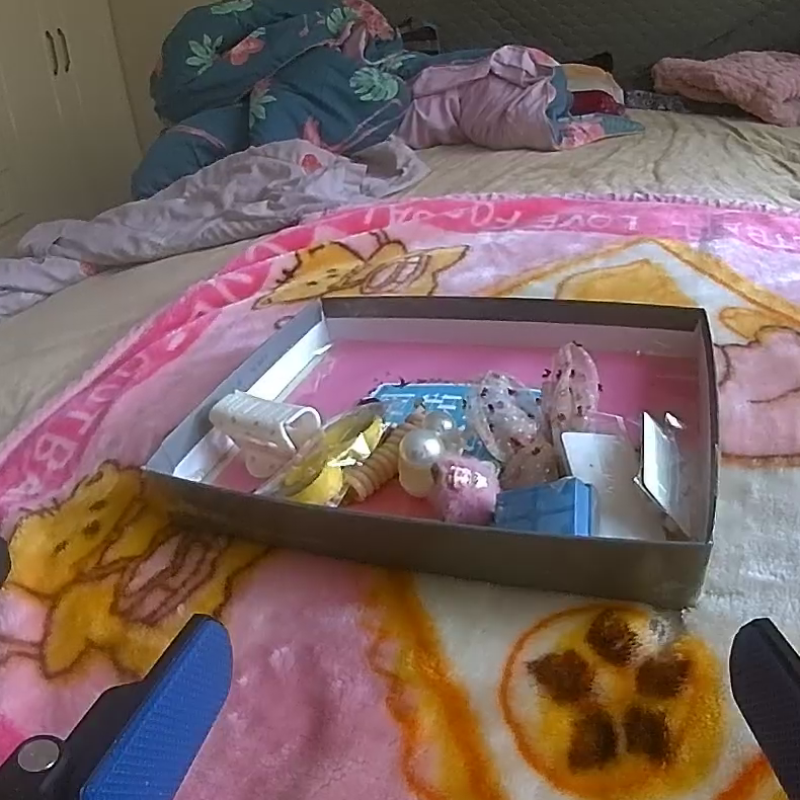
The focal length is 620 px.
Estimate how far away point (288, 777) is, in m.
0.21
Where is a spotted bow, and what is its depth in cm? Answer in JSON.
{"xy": [573, 386], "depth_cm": 33.8}
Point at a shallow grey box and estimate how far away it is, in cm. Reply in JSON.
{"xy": [426, 550], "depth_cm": 27.7}
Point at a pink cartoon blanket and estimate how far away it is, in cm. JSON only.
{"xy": [386, 750], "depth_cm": 21.9}
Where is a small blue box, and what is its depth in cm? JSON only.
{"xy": [543, 509], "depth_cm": 26.4}
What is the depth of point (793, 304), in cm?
47.7
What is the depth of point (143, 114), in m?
2.31
